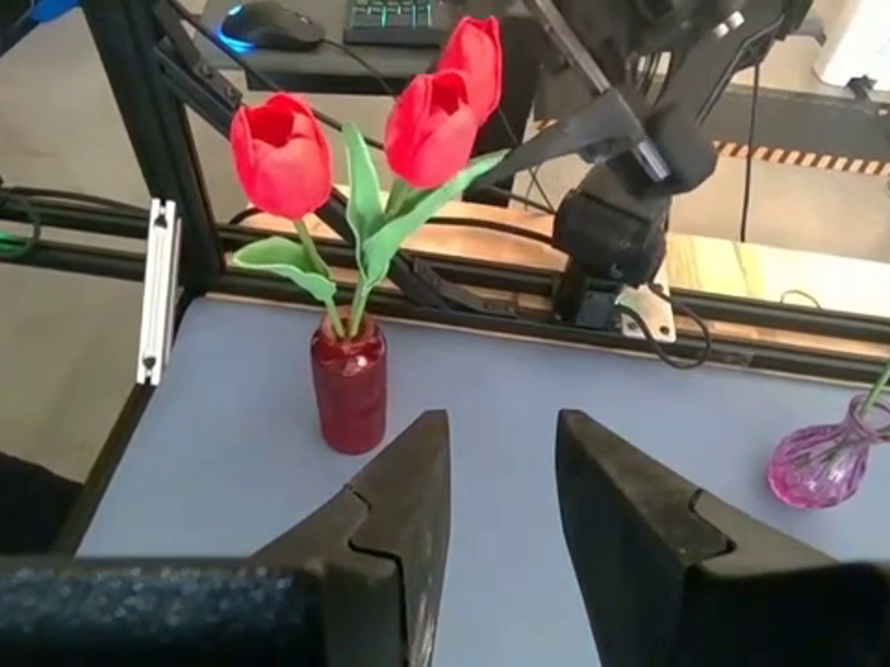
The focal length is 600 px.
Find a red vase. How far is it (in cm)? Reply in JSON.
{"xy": [347, 360], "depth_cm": 39.3}
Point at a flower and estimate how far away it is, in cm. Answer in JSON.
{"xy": [432, 123], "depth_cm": 22.6}
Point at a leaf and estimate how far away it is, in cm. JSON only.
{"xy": [277, 256], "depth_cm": 30.8}
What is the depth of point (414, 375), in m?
0.53
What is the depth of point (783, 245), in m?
2.01
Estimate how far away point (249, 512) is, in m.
0.44
